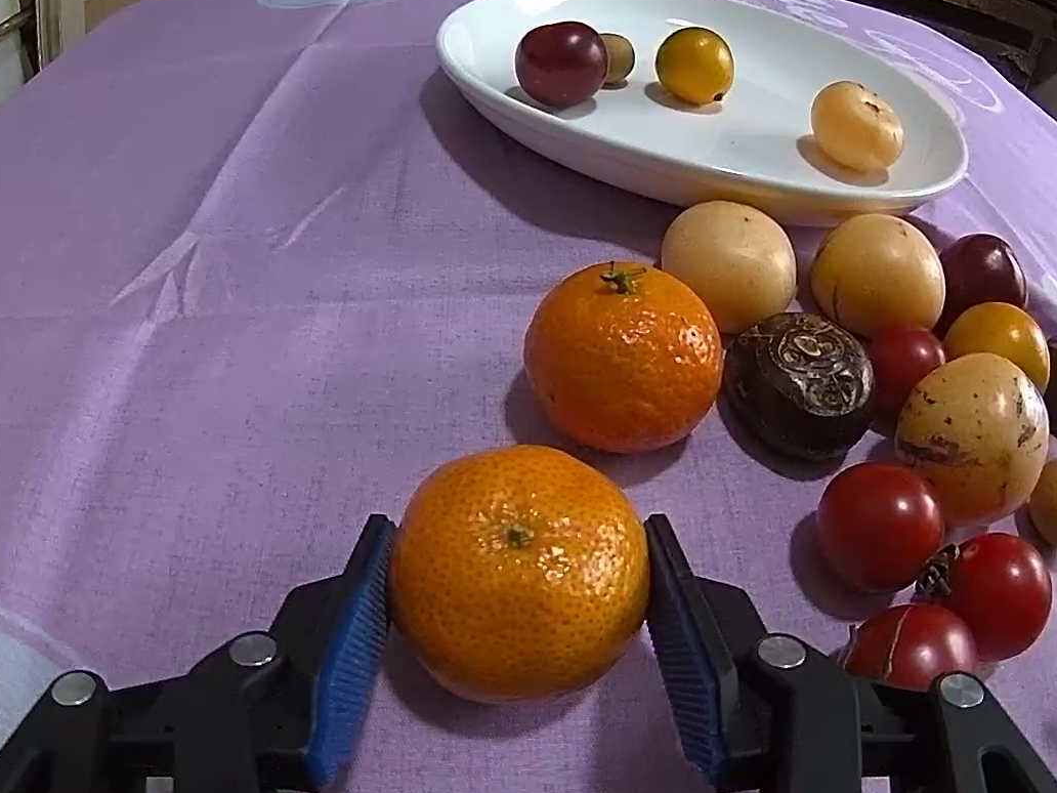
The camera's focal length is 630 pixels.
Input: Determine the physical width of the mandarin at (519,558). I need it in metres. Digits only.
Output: 0.043
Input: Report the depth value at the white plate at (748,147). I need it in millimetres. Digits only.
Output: 255
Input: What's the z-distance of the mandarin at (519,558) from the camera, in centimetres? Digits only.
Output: 9.3
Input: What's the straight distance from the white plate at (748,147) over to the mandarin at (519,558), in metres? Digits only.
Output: 0.229
